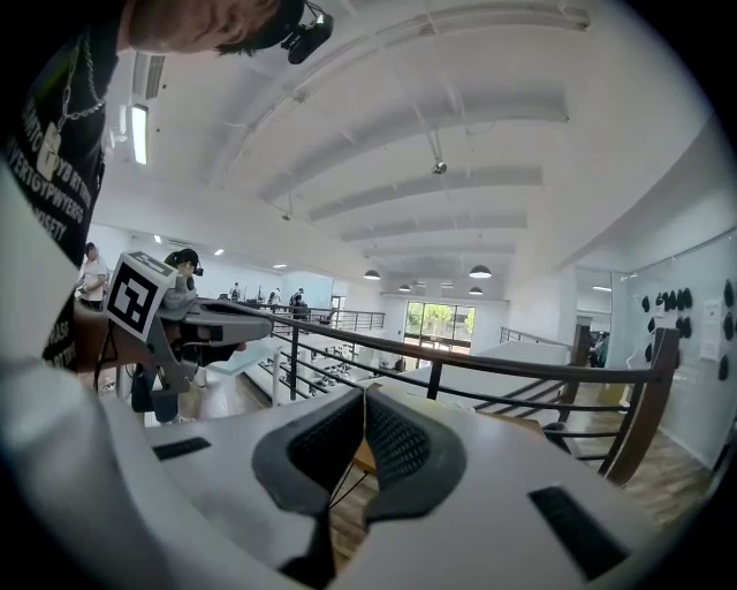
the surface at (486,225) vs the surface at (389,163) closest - The surface at (389,163).
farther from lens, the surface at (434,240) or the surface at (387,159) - The surface at (434,240).
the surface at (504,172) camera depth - 2.15 m.
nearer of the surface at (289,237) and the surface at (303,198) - The surface at (303,198).
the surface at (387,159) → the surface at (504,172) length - 2.08 m.
